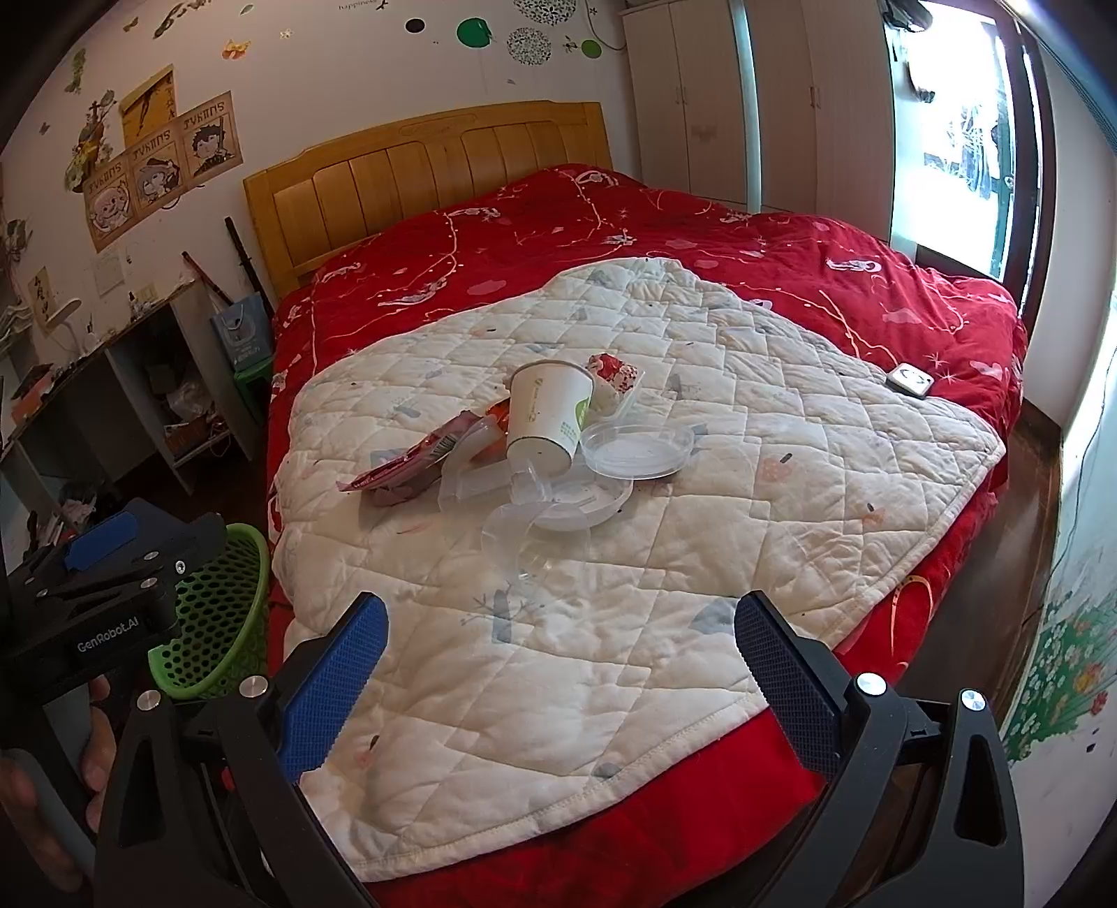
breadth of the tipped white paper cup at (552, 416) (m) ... 0.061
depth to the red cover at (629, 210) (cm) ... 137.9
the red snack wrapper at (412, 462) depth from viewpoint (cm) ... 32.4
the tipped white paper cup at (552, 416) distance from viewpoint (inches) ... 12.9
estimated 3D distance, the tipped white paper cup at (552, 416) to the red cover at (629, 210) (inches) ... 56.8
